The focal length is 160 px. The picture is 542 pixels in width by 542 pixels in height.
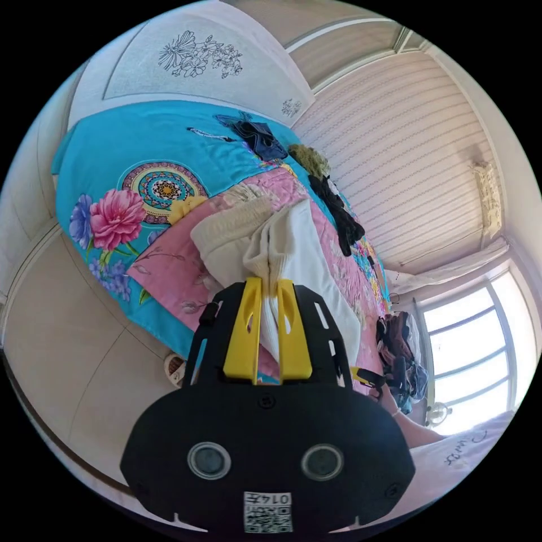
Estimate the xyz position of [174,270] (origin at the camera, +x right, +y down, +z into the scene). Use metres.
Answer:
(-0.163, -0.011, 0.235)

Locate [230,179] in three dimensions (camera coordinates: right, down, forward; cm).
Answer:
(-12.9, -29.3, 41.5)

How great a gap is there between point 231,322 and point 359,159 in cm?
213.5

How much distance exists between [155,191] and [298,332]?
36.4 cm

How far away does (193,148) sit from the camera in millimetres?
341

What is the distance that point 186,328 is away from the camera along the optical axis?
0.828ft

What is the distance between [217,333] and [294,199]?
0.691 m

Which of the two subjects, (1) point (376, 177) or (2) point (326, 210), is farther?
(1) point (376, 177)

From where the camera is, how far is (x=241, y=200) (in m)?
0.399

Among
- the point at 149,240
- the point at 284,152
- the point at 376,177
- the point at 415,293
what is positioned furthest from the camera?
the point at 415,293

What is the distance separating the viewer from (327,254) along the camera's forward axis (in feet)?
2.221

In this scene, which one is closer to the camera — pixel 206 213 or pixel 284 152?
pixel 206 213

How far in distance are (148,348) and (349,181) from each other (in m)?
2.342

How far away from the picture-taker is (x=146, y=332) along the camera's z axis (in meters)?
0.555

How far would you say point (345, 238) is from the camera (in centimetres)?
89.1

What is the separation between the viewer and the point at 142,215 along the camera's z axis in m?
0.216

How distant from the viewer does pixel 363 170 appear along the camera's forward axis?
1.433m

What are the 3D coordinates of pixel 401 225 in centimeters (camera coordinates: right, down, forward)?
(170.7, -68.5, 164.2)

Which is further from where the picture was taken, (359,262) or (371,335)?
(359,262)

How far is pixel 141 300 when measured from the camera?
0.699 feet

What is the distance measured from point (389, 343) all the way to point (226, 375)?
114.5 centimetres

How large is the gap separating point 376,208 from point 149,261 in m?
2.265

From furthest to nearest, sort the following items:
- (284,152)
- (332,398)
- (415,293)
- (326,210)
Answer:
(415,293) → (326,210) → (284,152) → (332,398)
